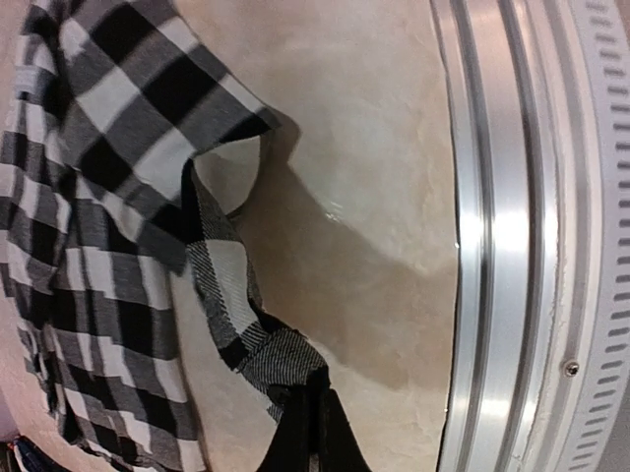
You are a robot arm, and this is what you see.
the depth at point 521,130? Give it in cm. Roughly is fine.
approximately 15 centimetres

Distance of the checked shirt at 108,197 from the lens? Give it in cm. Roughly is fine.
approximately 20 centimetres

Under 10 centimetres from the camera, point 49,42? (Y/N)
N

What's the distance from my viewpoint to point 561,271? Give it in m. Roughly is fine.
approximately 0.15 metres

